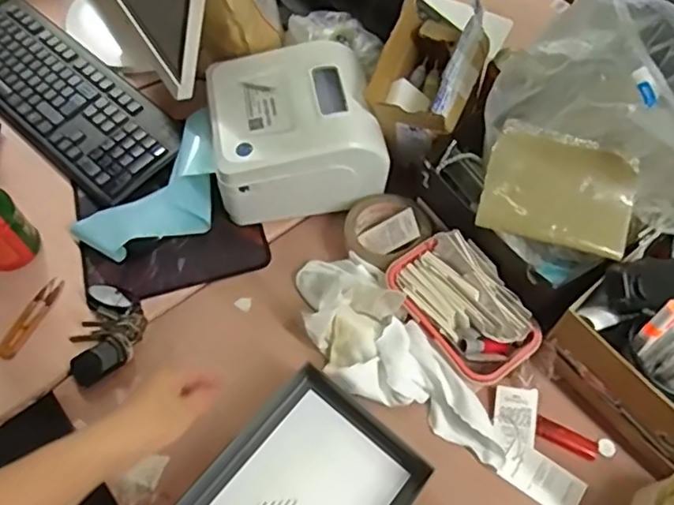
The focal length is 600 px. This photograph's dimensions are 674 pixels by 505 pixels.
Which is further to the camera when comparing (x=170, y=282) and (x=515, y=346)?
(x=170, y=282)

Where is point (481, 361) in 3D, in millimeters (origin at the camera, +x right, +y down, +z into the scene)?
(149, 113, 618)

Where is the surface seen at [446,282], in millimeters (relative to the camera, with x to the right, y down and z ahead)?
(118, 33, 644)

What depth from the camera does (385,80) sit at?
0.687 meters

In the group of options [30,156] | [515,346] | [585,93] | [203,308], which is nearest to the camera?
[585,93]

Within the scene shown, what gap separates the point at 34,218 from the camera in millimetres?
759

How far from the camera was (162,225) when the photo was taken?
70.4 centimetres

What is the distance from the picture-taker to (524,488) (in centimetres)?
59.9

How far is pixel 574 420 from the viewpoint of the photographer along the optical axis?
62.7cm

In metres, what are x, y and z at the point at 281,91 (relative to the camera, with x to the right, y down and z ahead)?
(-0.064, -0.185, 0.686)

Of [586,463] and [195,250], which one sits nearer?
[586,463]

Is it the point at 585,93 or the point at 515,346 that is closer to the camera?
the point at 585,93

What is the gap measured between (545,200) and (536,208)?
0.041ft

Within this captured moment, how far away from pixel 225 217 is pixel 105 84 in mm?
283

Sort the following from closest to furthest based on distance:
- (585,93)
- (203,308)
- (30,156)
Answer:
(585,93) → (203,308) → (30,156)

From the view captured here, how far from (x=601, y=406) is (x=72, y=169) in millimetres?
677

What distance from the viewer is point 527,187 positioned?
606 mm

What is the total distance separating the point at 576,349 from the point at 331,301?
25.5 cm

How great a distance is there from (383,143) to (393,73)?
82mm

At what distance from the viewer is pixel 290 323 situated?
2.244 ft

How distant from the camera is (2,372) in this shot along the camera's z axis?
2.163ft

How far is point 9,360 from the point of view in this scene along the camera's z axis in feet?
2.168

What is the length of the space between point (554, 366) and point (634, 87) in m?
0.286
